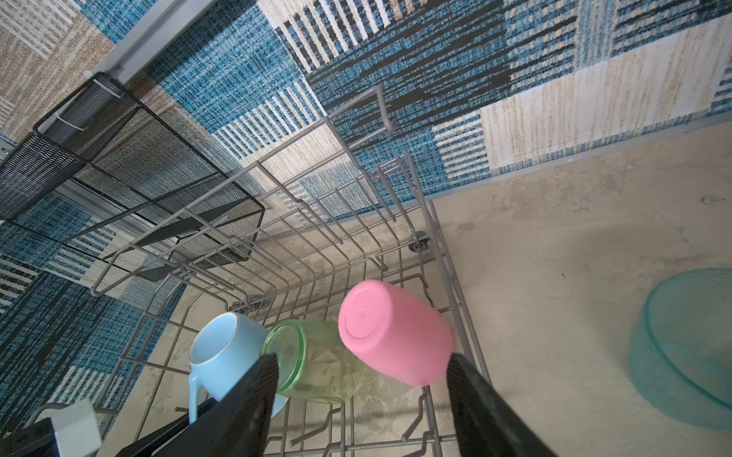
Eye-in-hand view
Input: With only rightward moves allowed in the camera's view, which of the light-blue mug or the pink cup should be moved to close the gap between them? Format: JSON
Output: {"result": "the light-blue mug"}
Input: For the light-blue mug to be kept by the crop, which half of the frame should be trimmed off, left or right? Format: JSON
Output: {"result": "right"}
